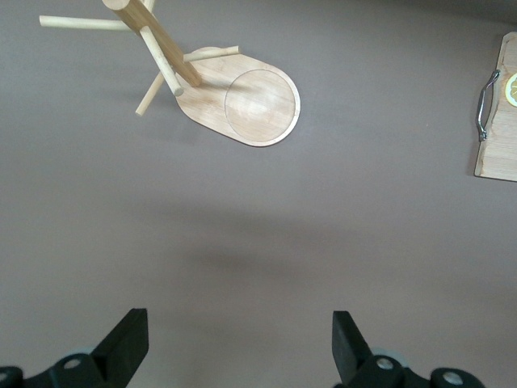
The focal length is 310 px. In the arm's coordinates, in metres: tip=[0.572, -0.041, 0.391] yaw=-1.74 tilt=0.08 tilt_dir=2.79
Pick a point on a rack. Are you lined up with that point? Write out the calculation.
Rack: at (233, 102)
Spot straight below the gripper: (258, 195)
Offset right in the image ≈ -0.038 m
Offset up in the image ≈ 0.161 m
Image right, in the arm's axes = (cos(yaw), sin(yaw)) = (cos(-1.74), sin(-1.74)) = (-0.168, -0.986)
Image up, in the arm's axes = (-sin(yaw), cos(yaw)) = (0.986, -0.168)
Move = offset right · image right + offset up · image up = -0.038 · (-0.168, -0.986) + 0.161 · (0.986, -0.168) = (0.165, 0.010) m
Target = tip + move = (0.572, -0.041) + (0.165, 0.010) = (0.737, -0.031) m
Distance to move = √(0.165² + 0.010²) = 0.165 m
Lined up (within 0.02 m)? 0.165 ≥ 0.02, so no
